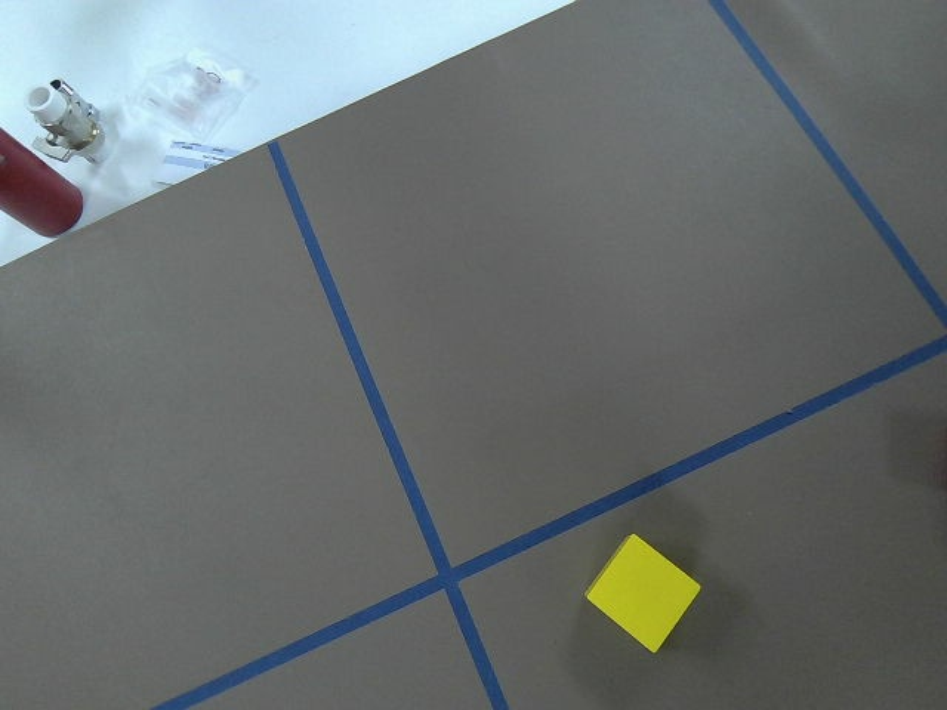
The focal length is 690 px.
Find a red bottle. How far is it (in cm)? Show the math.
Location: (37, 195)
Opposite edges: (9, 212), (46, 164)
Size in the image = sqrt((46 - 9)^2 + (212 - 164)^2) = 61 px
Real size ≈ 6.0 cm
Depth = focal length * real size / size in the image = 690 * 6.0 / 61 = 67.9 cm
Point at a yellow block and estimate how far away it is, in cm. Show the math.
Location: (642, 592)
Opposite edges: (618, 623), (667, 561)
Size in the image = sqrt((667 - 618)^2 + (623 - 561)^2) = 79 px
Real size ≈ 4.9 cm
Depth = focal length * real size / size in the image = 690 * 4.9 / 79 = 42.8 cm
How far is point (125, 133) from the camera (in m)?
0.757
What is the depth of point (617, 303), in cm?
52.5
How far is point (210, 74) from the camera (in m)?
0.765
